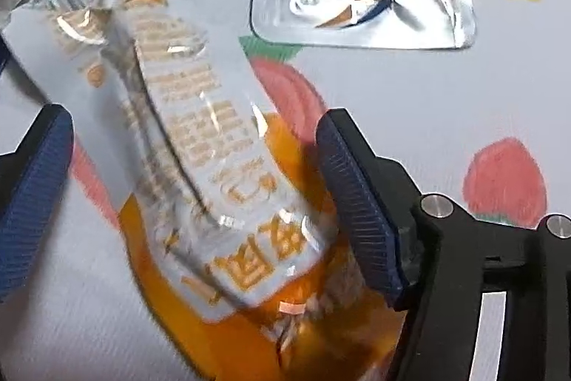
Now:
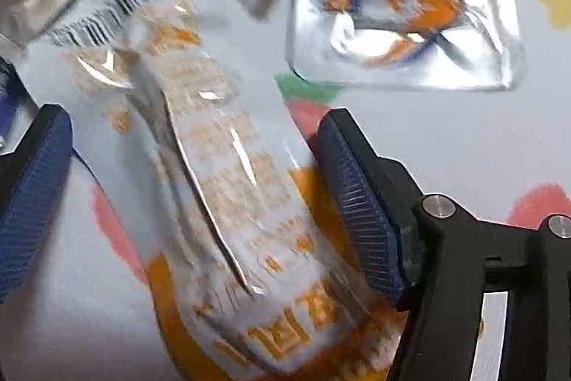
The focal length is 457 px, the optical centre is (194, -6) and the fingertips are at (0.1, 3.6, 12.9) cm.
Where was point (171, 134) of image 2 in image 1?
[140, 79]
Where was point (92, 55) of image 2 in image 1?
[70, 16]
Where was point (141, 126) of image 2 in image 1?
[113, 77]
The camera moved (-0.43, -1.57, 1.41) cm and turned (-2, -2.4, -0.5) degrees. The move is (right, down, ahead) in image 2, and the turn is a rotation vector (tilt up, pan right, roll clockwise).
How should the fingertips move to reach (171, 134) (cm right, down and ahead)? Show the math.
Same point in image 1: (140, 79)
Lens distortion: small
Corrected for the turn = (140, 79) rotated by (2, 2.4, 0.5) degrees = (159, 62)
Parallax in y = 62 - 134 = -72 px
Pixels from centre = 62 - (-6) = 68 px
Depth = (focal length * move down - pixels from centre * move ahead) / parallax = (457 * (-1.57) - 68 * 1.41) / (-72) = (-717.49 - 95.88) / (-72) = -813.37 / (-72) = 11.3 cm
Right of the camera = (x - centre x) * depth / focal length = (171 - 194) * 11.3 / 457 = -0.6 cm
Down from the camera = (y - centre y) * depth / focal length = (134 - (-6)) * 11.3 / 457 = 3.5 cm
From the fingertips = (right, down, depth) - fingertips = (-0.6, 3.5, 11.3) - (0.1, 3.6, 12.9) = (-0.7, -0.1, -1.6) cm
Is that point where the fingertips would close? yes
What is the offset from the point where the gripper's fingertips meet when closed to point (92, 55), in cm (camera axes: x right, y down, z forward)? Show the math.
Same point in image 1: (70, 16)
Lens distortion: small
Corrected for the turn = (70, 16) rotated by (2, 2.4, 0.5) degrees = (90, -1)
Parallax in y = -1 - 55 = -56 px
Pixels from centre = -1 - (-6) = 5 px
Depth = (focal length * move down - pixels from centre * move ahead) / parallax = (457 * (-1.57) - 5 * 1.41) / (-56) = (-717.49 - 7.05) / (-56) = -724.54 / (-56) = 12.9 cm
Right of the camera = (x - centre x) * depth / focal length = (92 - 194) * 12.9 / 457 = -2.9 cm
Down from the camera = (y - centre y) * depth / focal length = (55 - (-6)) * 12.9 / 457 = 1.7 cm
From the fingertips = (right, down, depth) - fingertips = (-2.9, 1.7, 12.9) - (0.1, 3.6, 12.9) = (-3.0, -1.9, 0.0) cm
Is that point where the fingertips would close? no
